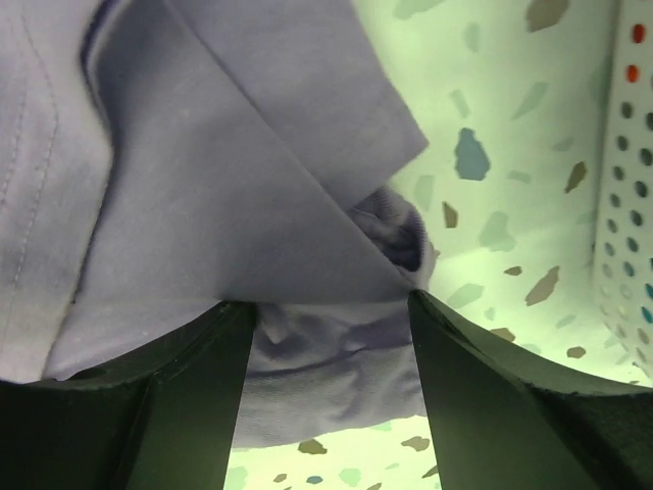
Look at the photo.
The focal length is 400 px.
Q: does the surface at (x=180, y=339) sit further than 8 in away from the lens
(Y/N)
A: N.
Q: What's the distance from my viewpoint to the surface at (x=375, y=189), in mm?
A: Approx. 143 mm.
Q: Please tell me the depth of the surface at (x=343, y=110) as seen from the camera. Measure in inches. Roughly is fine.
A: Approx. 5 in.
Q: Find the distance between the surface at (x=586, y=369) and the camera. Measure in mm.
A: Approx. 229 mm.
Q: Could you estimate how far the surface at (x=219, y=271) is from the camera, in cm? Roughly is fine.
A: Approx. 14 cm.
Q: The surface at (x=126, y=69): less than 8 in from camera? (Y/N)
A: Y.
